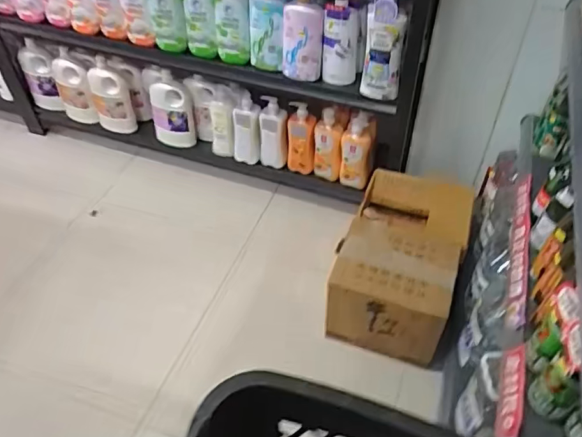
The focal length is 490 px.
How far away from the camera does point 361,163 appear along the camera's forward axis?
1491 millimetres

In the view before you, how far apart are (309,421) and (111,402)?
2.823 feet

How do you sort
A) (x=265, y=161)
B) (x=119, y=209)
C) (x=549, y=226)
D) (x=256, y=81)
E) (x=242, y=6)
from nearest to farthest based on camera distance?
(x=549, y=226) < (x=242, y=6) < (x=256, y=81) < (x=265, y=161) < (x=119, y=209)

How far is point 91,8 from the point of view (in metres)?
1.390

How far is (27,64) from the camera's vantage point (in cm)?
165.4

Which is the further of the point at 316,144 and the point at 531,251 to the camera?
the point at 316,144

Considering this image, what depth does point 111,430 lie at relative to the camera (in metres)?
1.286

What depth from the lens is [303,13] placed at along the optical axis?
1170 mm

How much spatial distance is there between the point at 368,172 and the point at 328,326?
1.593 feet

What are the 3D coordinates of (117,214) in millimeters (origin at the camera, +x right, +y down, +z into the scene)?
(-728, -18, 2128)

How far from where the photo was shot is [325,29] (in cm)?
121.6

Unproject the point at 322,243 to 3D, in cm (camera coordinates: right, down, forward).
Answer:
(10.9, 8.2, 165.8)

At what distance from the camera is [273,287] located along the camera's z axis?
5.512 ft

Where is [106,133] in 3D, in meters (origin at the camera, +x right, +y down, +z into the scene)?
(-0.643, -0.300, 1.755)

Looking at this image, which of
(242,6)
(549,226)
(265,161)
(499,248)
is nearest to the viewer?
(549,226)

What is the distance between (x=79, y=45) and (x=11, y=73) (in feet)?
1.229

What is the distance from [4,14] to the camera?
5.021 feet

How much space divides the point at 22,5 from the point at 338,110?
0.982 m

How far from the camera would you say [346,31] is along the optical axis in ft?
3.975

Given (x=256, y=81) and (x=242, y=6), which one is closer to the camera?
(x=242, y=6)

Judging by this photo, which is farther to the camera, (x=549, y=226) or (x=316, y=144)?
(x=316, y=144)

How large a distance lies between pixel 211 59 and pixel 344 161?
0.496m

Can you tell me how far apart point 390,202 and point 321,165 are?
272mm
